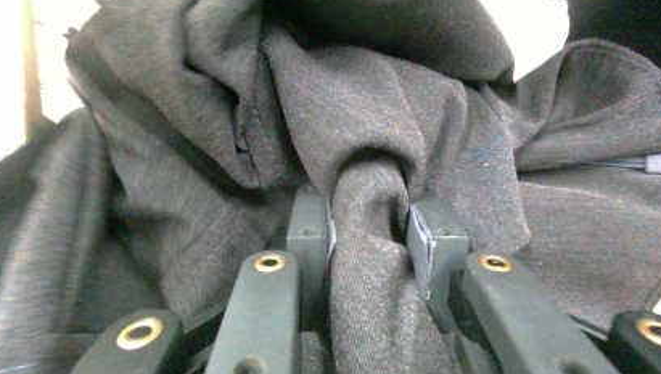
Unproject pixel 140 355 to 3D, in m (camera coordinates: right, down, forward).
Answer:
(-0.029, 0.025, 0.052)

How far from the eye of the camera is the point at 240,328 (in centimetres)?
5.5

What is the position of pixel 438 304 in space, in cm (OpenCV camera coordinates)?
(2.4, 2.7, 7.9)

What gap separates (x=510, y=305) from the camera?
0.200 ft

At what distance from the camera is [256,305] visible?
6.1cm

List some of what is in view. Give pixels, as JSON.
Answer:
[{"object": "dark cloth", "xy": [375, 97]}]

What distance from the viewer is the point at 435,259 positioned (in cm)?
7.6

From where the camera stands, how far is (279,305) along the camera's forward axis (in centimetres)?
6.1

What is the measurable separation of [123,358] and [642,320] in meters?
0.083

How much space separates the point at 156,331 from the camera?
0.056 m

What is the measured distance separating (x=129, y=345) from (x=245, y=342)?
1.8cm

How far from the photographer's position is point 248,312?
0.059 m

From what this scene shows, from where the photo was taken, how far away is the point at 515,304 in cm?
6.1
